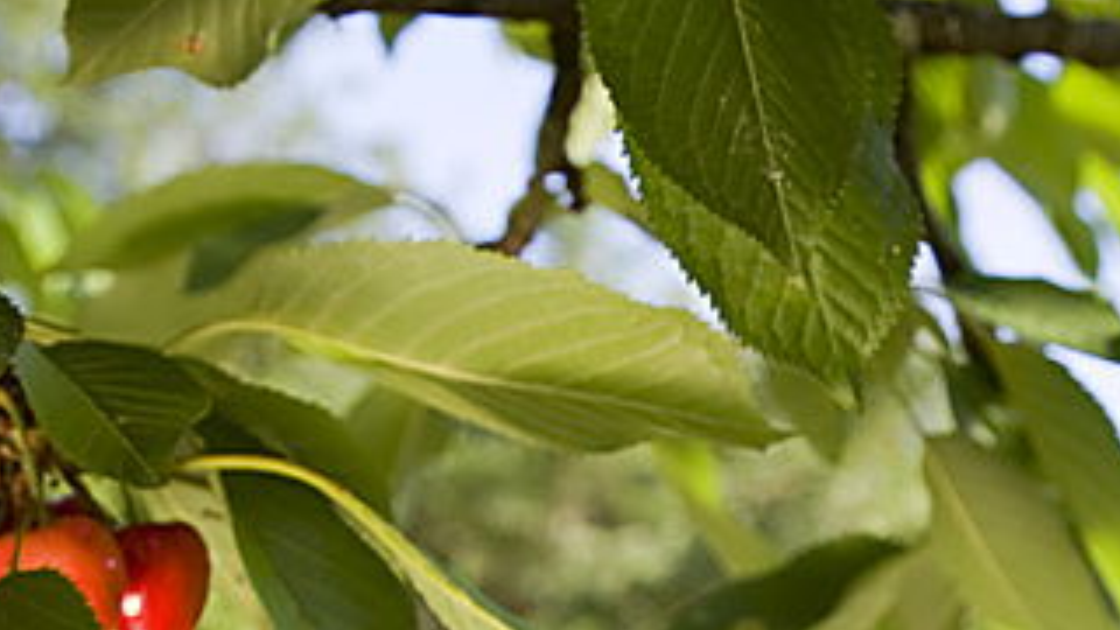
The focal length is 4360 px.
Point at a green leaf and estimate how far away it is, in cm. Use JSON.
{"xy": [495, 344], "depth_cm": 86.5}
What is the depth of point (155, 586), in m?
0.854
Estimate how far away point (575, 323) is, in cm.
85.9
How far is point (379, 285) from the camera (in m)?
0.872
